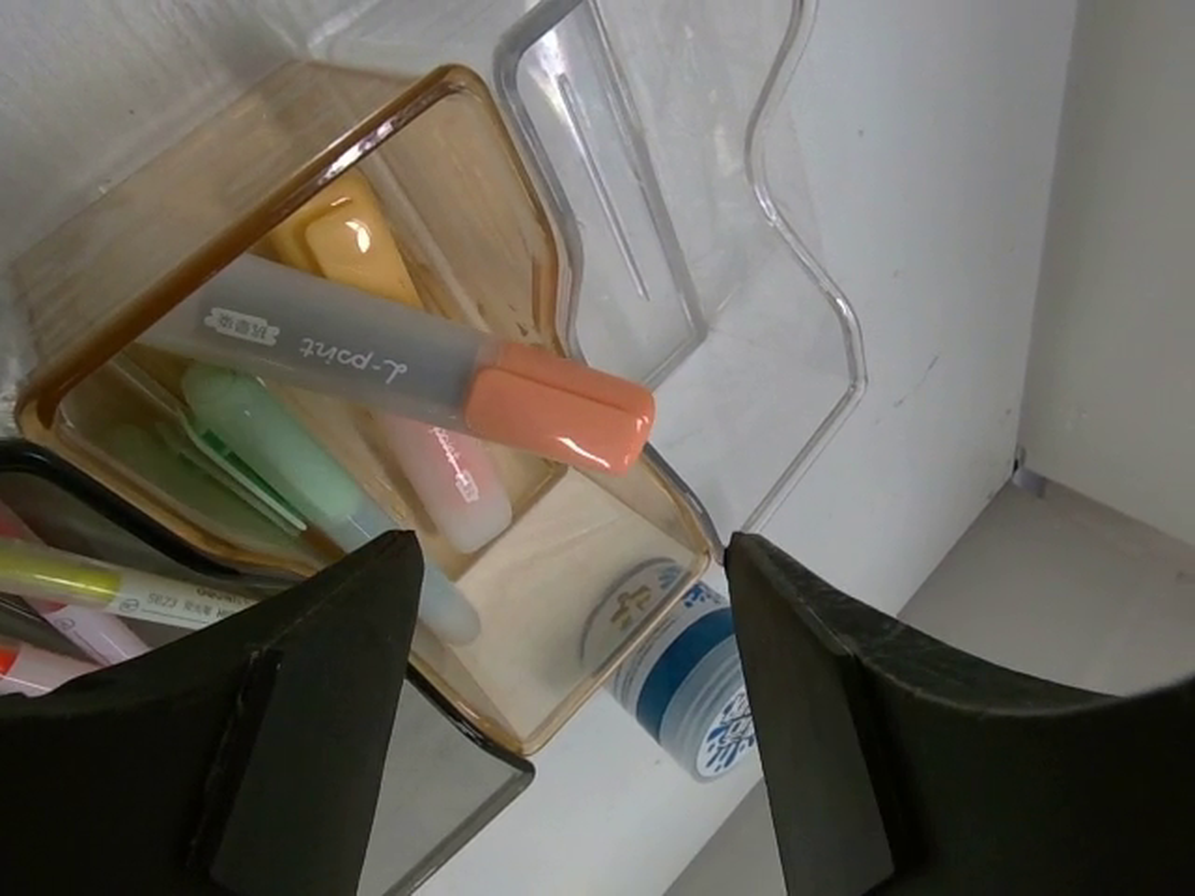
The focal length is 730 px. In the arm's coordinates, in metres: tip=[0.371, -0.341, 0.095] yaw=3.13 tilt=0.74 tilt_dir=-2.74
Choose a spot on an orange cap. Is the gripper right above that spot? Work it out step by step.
Orange cap: at (553, 406)
Going straight down, the gripper lands at: (392, 390)
Gap right in the picture ≈ 0.013 m
Gap up in the picture ≈ 0.017 m, ignoring height (the point only appears below the landing spot because of the viewpoint)
Picture right, in the arm's axes = (cos(yaw), sin(yaw)) = (cos(3.13), sin(3.13)) = (-1.000, 0.012)
Picture up, in the arm's axes = (-sin(yaw), cos(yaw)) = (-0.012, -1.000)
Move = gap right × picture right + gap up × picture up = 0.013 × (-1.000, 0.012) + 0.017 × (-0.012, -1.000) = (-0.013, -0.017) m
Goal = tip + move = (0.371, -0.341) + (-0.013, -0.017) = (0.358, -0.358) m
Length of the move = √((-0.013)² + (-0.017)²) = 0.021 m
Lined up (within 0.02 m)? 0.021 ≥ 0.02, so no
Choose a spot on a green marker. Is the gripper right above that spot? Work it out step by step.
Green marker: at (281, 439)
Going straight down, the gripper lands at: (392, 390)
Gap right in the picture ≈ -0.036 m
Gap up in the picture ≈ 0.012 m, ignoring height (the point only appears below the landing spot because of the viewpoint)
Picture right, in the arm's axes = (cos(yaw), sin(yaw)) = (cos(3.13), sin(3.13)) = (-1.000, 0.012)
Picture up, in the arm's axes = (-sin(yaw), cos(yaw)) = (-0.012, -1.000)
Move = gap right × picture right + gap up × picture up = -0.036 × (-1.000, 0.012) + 0.012 × (-0.012, -1.000) = (0.036, -0.012) m
Goal = tip + move = (0.371, -0.341) + (0.036, -0.012) = (0.407, -0.353) m
Length of the move = √(0.036² + (-0.012)²) = 0.038 m
Lined up (within 0.02 m)? 0.038 ≥ 0.02, so no
